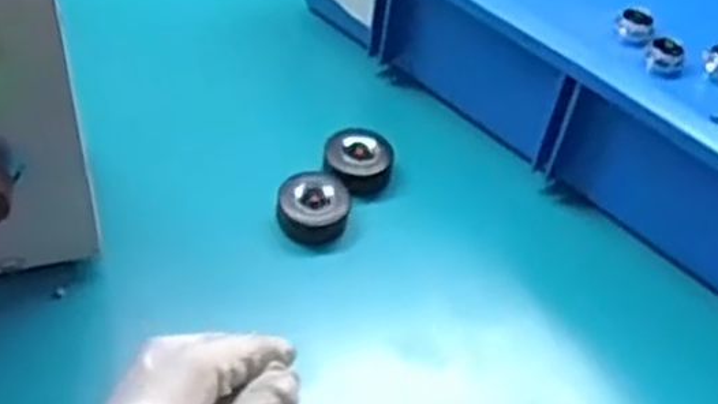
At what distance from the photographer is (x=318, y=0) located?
0.617 metres

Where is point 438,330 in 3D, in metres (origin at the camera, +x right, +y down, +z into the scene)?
(0.038, 0.062, 0.469)

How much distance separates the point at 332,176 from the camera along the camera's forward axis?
510mm

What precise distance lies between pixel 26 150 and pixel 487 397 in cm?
23.3

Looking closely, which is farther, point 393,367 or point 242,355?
point 393,367

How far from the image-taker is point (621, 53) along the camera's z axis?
62.9 cm

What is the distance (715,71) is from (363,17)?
0.725 ft

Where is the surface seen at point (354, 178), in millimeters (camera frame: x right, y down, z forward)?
(-3, -13, 521)

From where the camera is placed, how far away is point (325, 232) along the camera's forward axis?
19.79 inches

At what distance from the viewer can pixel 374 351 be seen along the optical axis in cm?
46.6

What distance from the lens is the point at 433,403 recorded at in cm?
45.0

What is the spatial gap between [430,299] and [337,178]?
0.083m

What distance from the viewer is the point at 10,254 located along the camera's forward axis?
0.453 m

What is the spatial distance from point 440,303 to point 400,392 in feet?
0.164

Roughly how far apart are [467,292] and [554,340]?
0.047m

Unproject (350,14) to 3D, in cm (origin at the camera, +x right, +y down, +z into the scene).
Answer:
(-0.6, -11.4, 59.3)

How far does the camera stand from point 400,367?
0.460m

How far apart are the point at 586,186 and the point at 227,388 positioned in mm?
249

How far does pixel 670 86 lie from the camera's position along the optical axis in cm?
62.1

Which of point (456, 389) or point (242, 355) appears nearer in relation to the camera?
point (242, 355)

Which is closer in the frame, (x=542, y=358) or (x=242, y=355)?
(x=242, y=355)
